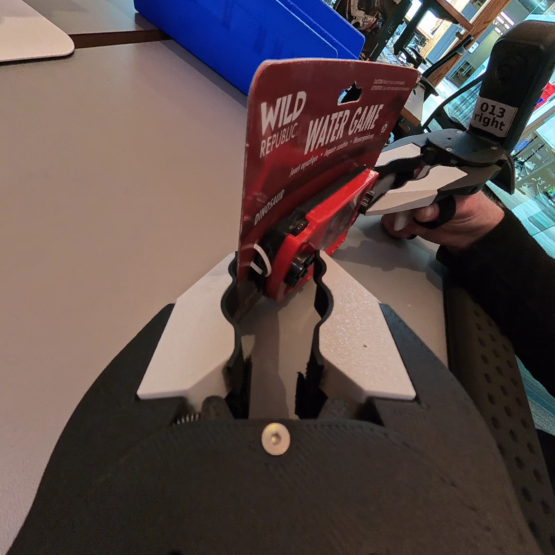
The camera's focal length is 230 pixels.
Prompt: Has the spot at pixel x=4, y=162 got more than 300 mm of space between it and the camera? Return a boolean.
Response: False

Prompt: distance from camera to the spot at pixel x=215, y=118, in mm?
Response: 280 mm

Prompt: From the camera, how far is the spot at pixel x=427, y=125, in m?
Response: 1.877 m

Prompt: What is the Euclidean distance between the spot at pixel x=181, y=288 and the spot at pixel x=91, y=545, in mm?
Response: 140 mm

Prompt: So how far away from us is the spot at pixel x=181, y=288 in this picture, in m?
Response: 0.167 m

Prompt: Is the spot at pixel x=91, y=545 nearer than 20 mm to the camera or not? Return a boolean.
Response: False

